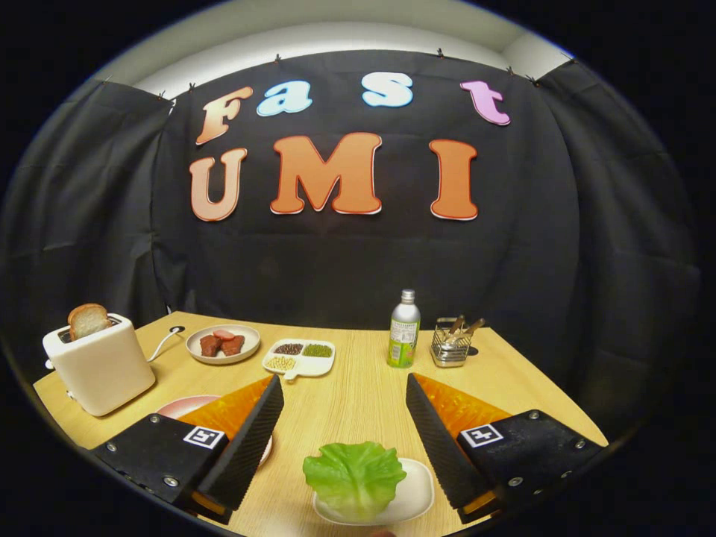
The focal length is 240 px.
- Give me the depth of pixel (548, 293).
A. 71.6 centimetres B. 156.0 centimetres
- A
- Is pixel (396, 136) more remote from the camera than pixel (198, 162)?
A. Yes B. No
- B
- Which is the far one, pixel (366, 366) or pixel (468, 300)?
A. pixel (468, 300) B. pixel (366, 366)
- A
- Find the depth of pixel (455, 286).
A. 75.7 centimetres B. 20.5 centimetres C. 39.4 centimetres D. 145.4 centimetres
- A
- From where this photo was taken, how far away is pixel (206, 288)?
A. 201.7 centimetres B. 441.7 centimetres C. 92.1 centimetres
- C
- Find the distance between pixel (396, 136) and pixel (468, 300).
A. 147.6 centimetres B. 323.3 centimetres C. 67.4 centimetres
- C
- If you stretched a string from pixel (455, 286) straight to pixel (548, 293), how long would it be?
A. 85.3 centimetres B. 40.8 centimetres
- B
